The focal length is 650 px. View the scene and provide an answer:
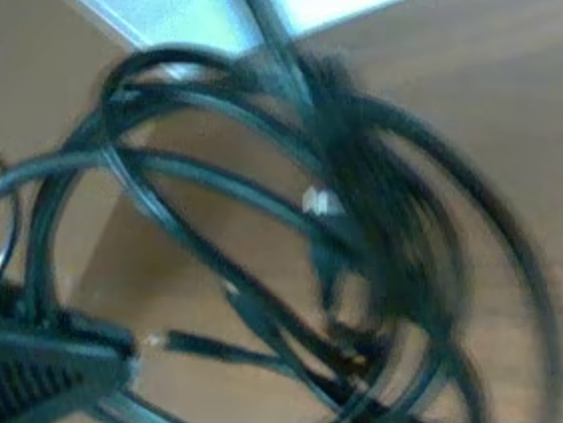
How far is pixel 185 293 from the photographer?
789mm

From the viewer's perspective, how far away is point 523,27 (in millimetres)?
629

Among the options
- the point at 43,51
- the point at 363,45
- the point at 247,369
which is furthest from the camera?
the point at 43,51

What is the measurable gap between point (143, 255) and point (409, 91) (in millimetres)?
435

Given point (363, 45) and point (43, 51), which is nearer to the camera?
point (363, 45)

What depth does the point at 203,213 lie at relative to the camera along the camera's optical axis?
2.811 ft

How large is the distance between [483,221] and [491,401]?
6.07 inches

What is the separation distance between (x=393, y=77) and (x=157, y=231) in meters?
0.395

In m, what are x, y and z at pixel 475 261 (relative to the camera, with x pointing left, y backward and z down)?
(-0.159, -0.529, 0.041)

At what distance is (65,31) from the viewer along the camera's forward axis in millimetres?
1042

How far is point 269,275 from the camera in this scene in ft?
2.292

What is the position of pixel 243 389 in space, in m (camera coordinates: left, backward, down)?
(0.037, -0.637, 0.177)

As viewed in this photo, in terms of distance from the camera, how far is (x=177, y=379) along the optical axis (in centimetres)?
71.6

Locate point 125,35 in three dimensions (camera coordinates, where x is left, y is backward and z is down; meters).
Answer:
(0.264, -1.114, -0.297)

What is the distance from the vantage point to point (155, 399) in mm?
724

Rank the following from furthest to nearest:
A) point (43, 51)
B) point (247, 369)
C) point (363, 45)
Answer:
point (43, 51), point (363, 45), point (247, 369)

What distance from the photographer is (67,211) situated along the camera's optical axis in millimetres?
1012

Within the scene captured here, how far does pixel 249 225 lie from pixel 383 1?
32.8cm

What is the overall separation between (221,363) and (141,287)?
9.17 inches

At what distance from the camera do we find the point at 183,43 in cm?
108.2

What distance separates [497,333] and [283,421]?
0.696ft
